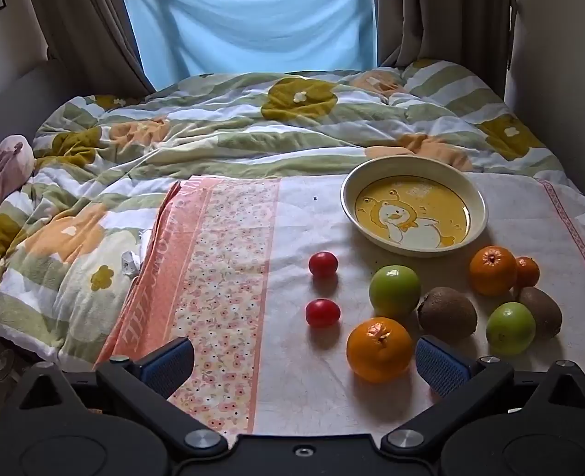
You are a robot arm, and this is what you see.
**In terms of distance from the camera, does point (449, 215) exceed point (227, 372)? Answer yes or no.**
yes

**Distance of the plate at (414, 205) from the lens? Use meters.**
0.467 m or so.

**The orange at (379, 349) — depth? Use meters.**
It's roughly 0.282 m from the lens.

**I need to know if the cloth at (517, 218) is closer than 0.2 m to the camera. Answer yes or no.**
no

